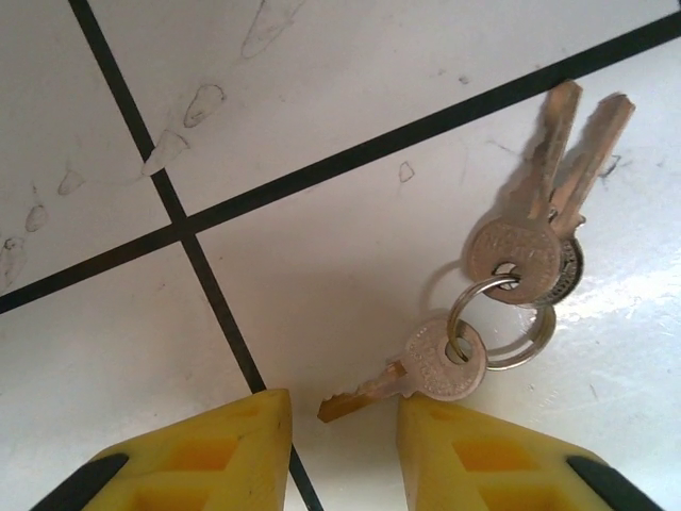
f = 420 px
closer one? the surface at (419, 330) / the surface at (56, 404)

surface at (419, 330)

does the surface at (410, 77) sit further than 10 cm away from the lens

No.

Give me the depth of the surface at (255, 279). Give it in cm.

9.0

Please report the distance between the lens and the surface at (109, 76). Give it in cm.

8.5

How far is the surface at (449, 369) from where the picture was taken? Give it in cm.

8.6

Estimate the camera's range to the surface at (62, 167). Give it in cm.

9.1

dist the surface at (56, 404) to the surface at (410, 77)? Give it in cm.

11.5

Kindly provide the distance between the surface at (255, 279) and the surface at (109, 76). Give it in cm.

5.1

